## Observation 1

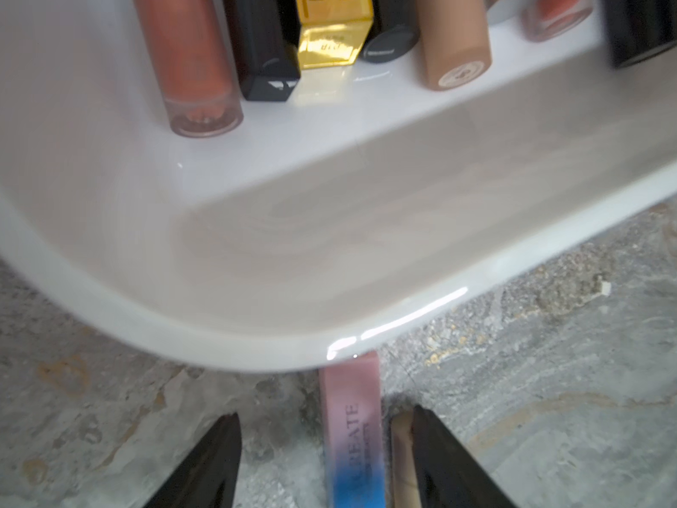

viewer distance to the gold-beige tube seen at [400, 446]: 11.0cm.
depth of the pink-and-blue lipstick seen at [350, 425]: 9.7cm.
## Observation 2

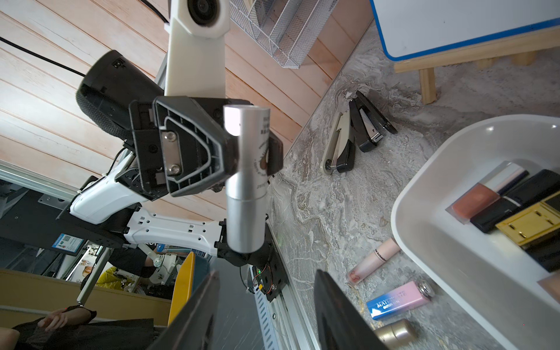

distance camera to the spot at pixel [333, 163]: 42.8cm.
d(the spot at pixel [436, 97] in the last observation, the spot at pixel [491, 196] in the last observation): 18.5cm.
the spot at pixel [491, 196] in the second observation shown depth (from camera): 20.6cm.
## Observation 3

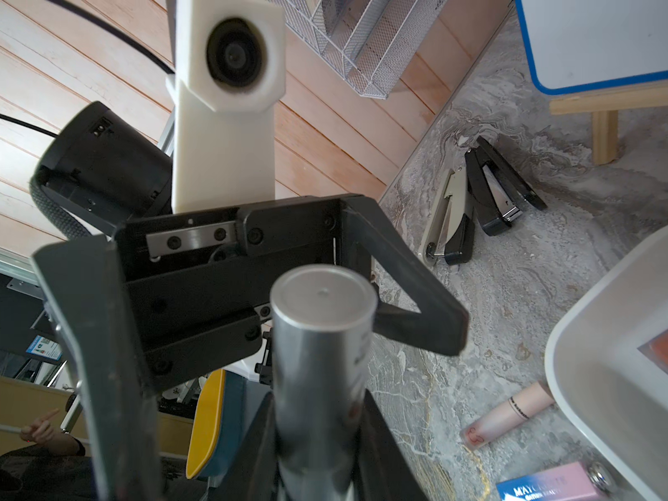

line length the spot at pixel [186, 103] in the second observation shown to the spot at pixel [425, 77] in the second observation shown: 36.5cm.
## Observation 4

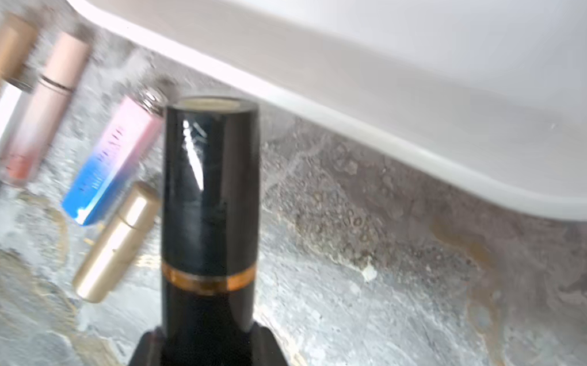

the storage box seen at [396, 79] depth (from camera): 19.0cm.
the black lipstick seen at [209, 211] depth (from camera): 7.4cm.
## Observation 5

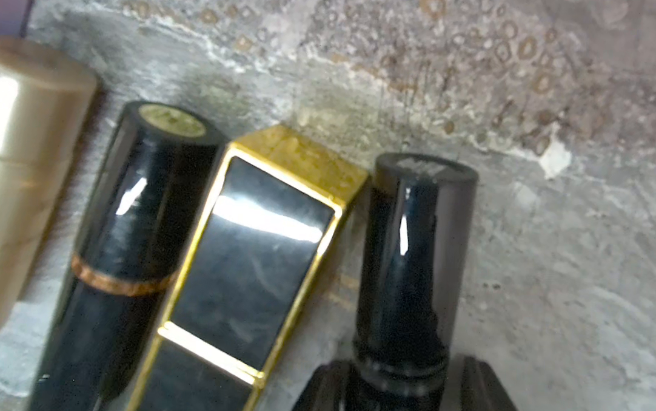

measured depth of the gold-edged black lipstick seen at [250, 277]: 8.1cm.
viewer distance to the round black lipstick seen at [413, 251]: 7.3cm.
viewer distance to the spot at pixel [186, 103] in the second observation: 12.2cm.
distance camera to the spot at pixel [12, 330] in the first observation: 9.0cm.
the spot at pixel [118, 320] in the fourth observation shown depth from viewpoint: 20.9cm.
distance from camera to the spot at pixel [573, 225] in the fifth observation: 8.1cm.
